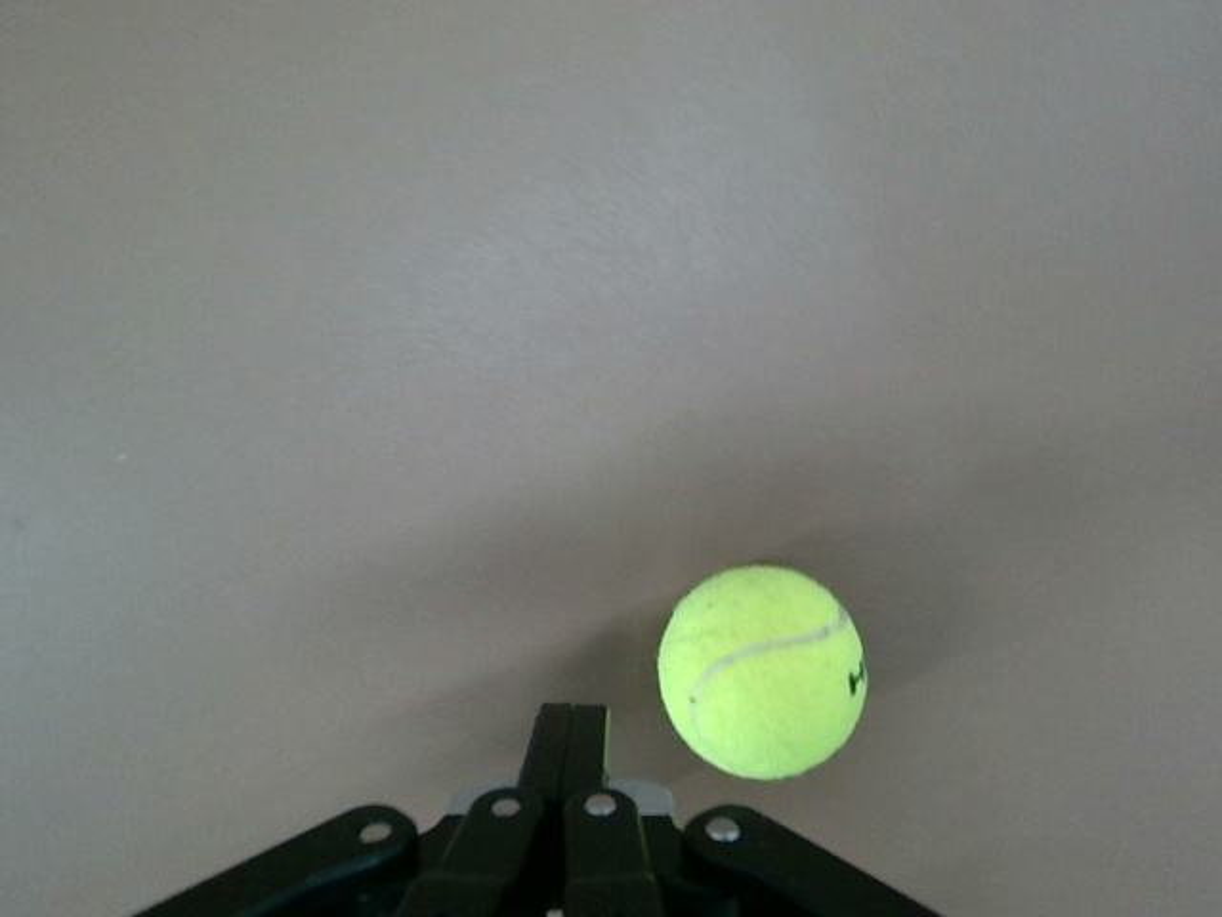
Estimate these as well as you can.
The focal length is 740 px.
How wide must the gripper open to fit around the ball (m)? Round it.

I'd estimate 0.06 m.

